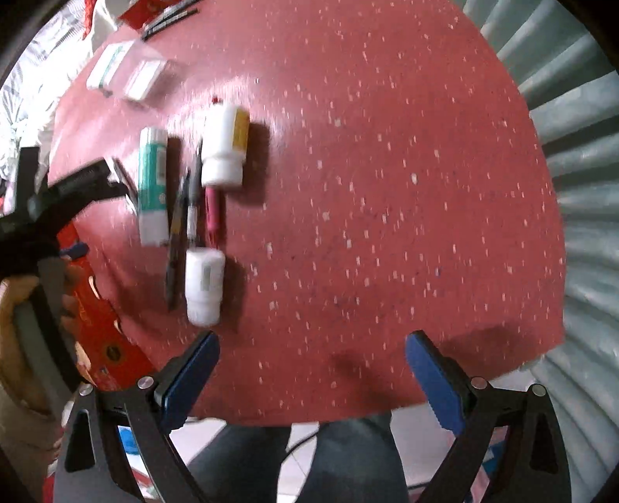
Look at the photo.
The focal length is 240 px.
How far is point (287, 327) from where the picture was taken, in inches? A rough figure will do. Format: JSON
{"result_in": 8}
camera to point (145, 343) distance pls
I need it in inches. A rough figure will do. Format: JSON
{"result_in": 10}
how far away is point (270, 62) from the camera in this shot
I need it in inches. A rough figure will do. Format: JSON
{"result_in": 7}
